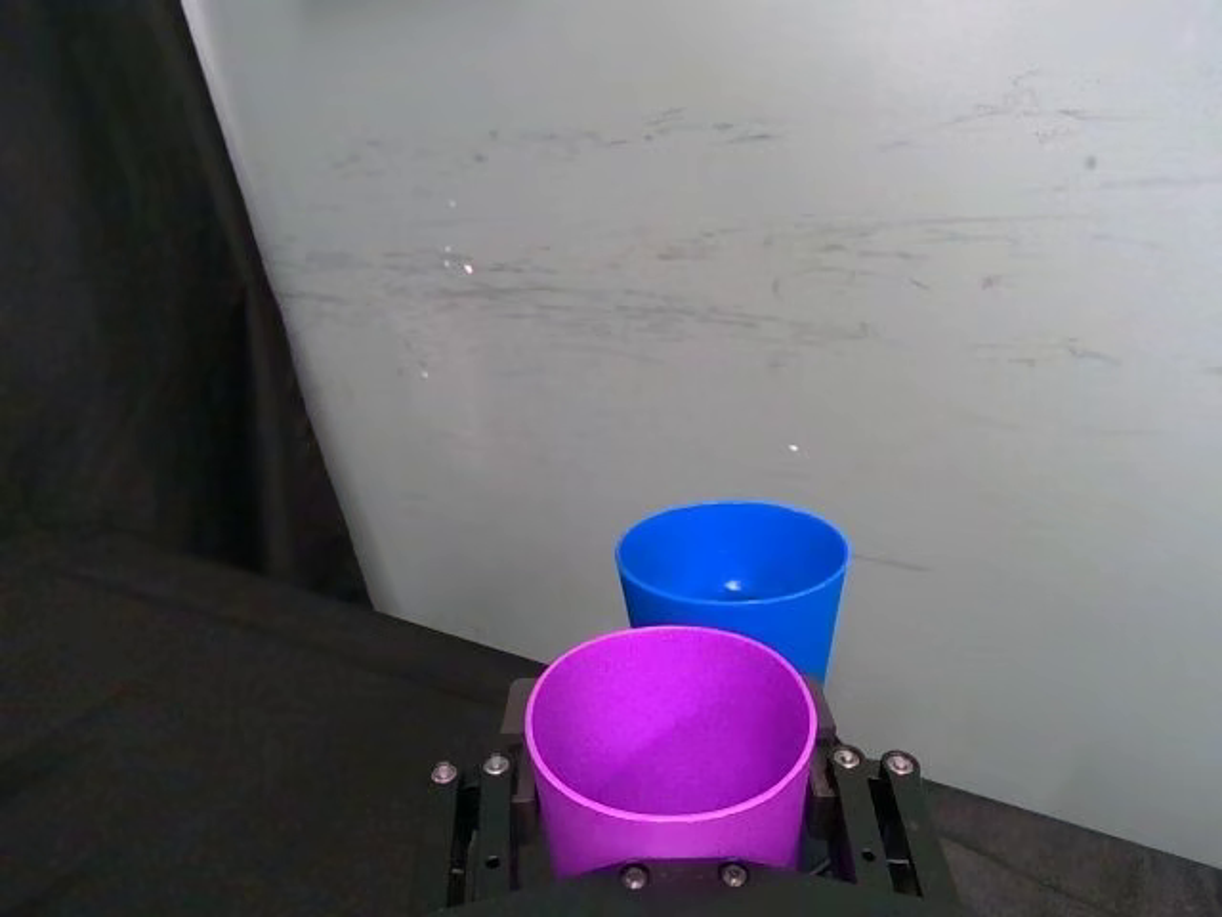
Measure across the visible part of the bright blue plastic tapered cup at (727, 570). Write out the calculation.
True span ≈ 6.3 cm
Opposite edges: (621, 538), (838, 605)
Span in the image = sqrt((838 - 621)^2 + (605 - 538)^2) = 227 px
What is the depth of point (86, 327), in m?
0.701
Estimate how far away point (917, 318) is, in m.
0.525
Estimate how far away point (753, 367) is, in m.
0.606
